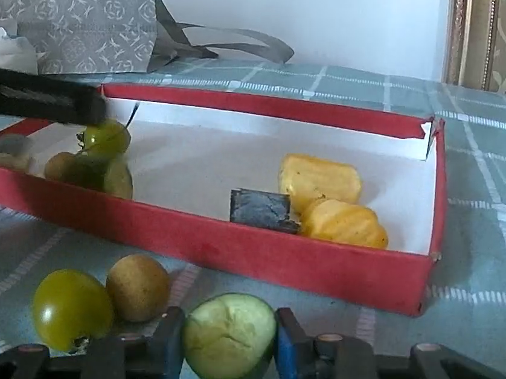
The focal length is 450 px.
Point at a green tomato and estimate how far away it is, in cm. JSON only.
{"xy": [70, 308], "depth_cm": 17.2}
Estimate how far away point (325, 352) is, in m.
0.096
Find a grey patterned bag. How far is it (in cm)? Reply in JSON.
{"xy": [78, 27], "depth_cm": 57.8}
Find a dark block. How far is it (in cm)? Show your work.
Location: (261, 206)
Edge pixels: (230, 203), (291, 214)
Size in the image = sqrt((291 - 230)^2 + (214 - 203)^2) = 62 px
Actual size: about 3.0 cm
Depth = focal length * actual size / size in the image = 450 * 3.0 / 62 = 21.8 cm
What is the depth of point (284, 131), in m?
0.379
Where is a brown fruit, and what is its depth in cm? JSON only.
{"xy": [139, 286], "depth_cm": 19.3}
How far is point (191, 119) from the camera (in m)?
0.409
